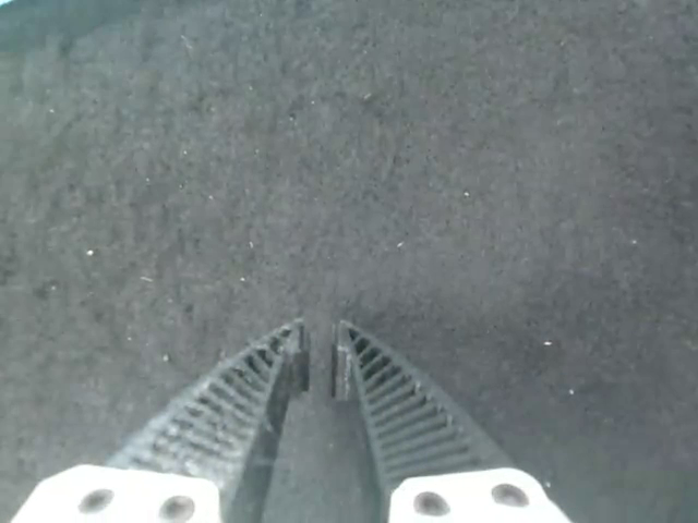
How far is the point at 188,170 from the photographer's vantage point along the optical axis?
0.492 ft

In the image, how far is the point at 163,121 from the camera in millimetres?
152

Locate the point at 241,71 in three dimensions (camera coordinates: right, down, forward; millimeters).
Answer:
(-31, -56, 151)

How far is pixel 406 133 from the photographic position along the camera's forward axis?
0.480 feet

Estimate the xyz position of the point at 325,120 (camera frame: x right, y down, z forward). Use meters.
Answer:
(-0.005, -0.041, 0.148)

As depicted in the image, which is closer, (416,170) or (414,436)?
(414,436)

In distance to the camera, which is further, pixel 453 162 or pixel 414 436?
pixel 453 162

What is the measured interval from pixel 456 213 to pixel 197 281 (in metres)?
0.079

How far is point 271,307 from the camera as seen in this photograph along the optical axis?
14.4 cm

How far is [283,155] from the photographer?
148mm

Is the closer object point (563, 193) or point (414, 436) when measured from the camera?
point (414, 436)

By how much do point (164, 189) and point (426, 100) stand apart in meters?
0.083

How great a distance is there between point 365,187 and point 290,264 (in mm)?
32

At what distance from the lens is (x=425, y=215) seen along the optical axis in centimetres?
14.4

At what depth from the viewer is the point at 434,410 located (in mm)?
94

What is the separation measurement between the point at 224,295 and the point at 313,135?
0.055 m

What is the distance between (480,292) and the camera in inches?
5.53

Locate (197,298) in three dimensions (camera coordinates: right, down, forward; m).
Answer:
(-0.043, 0.012, 0.146)

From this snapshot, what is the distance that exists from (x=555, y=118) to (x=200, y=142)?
0.345ft

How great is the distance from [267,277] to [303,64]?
0.065 metres

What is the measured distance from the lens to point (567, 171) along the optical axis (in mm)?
142
